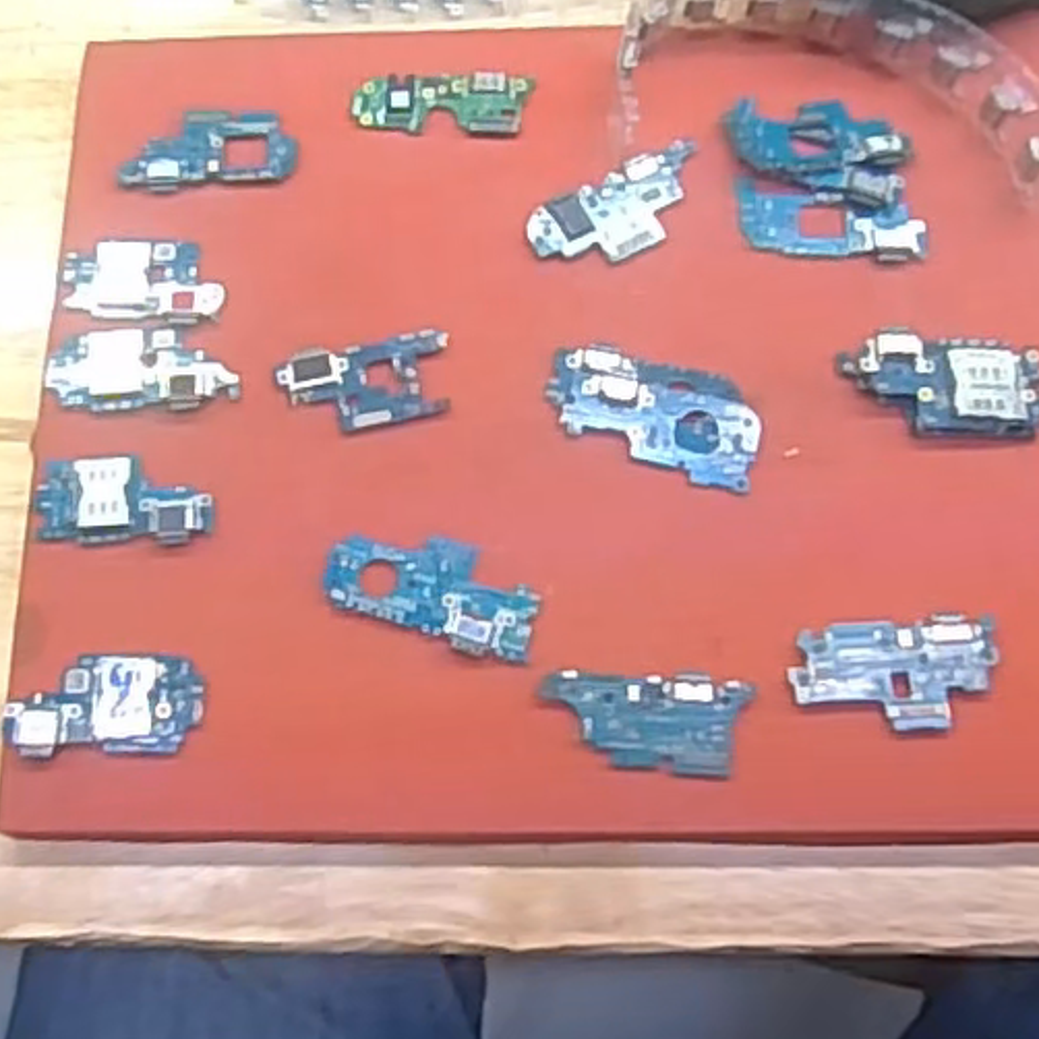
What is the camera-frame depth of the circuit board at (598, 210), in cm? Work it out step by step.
Edges: (525, 238), (692, 152)
True size across the view ≈ 4.5 cm
Size in the image = √((692 − 525)² + (238 − 152)²) = 188 px
Focal length ≈ 1230 px
Depth = focal length × true size / size in the image = 1230 × 4.5 / 188 = 29.4 cm
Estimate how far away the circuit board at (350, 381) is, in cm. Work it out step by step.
Edges: (273, 374), (447, 344)
True size across the view ≈ 4.1 cm
Size in the image = √((447 − 273)² + (374 − 344)²) = 177 px
Depth = focal length × true size / size in the image = 1230 × 4.1 / 177 = 28.5 cm
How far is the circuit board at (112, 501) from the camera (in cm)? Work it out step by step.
Edges: (32, 502), (214, 504)
True size across the view ≈ 4.1 cm
Size in the image = √((214 − 32)² + (504 − 502)²) = 182 px
Depth = focal length × true size / size in the image = 1230 × 4.1 / 182 = 27.7 cm
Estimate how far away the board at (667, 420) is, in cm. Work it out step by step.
Edges: (545, 389), (761, 444)
True size across the view ≈ 5.0 cm
Size in the image = √((761 − 545)² + (444 − 389)²) = 223 px
Depth = focal length × true size / size in the image = 1230 × 5.0 / 223 = 27.6 cm
